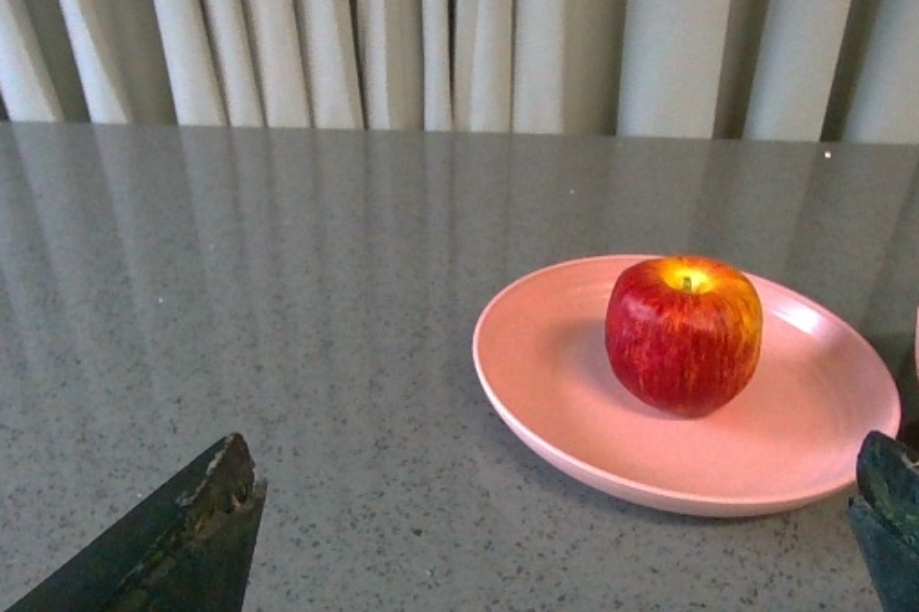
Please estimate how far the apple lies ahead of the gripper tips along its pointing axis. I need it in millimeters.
179
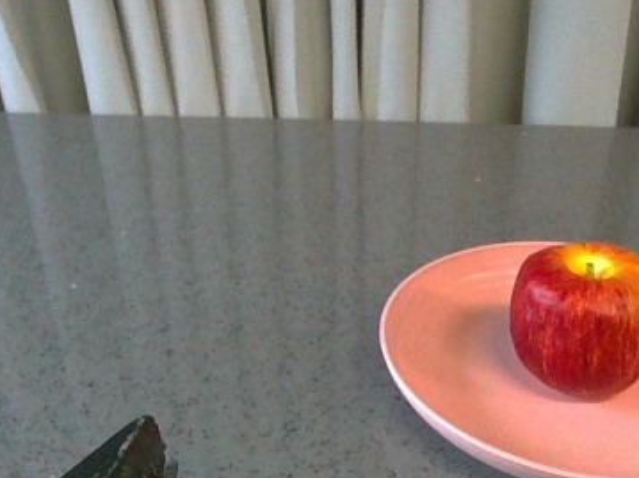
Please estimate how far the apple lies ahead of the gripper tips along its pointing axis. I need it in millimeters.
179
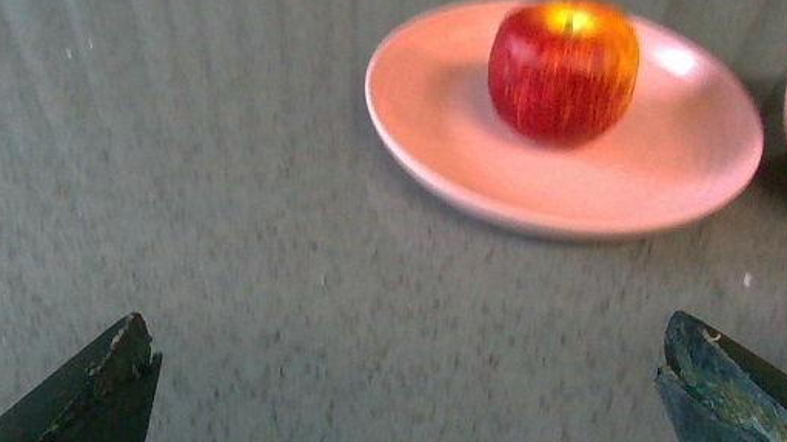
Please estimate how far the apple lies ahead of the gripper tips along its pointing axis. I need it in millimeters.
189
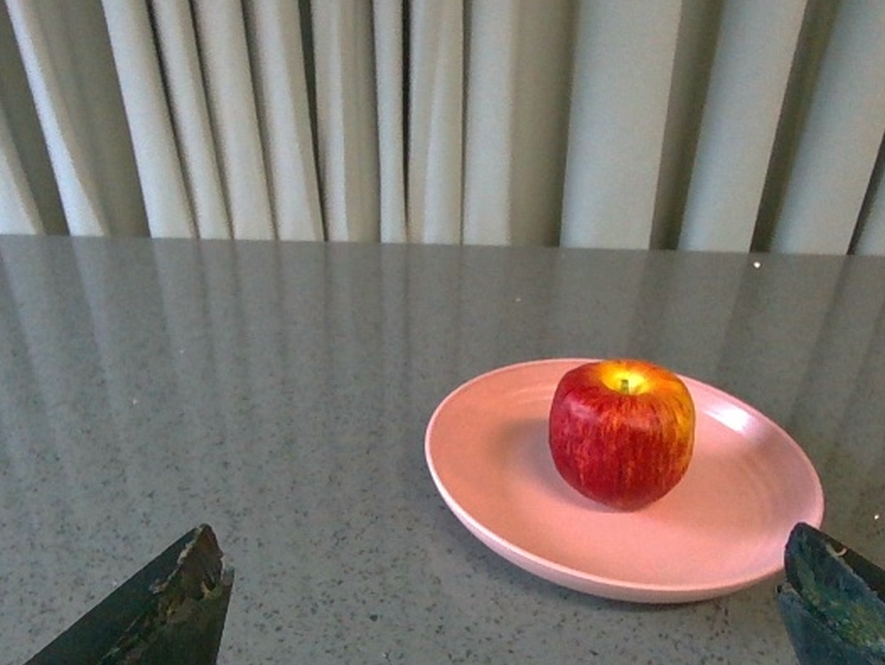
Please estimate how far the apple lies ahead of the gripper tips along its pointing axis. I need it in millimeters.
178
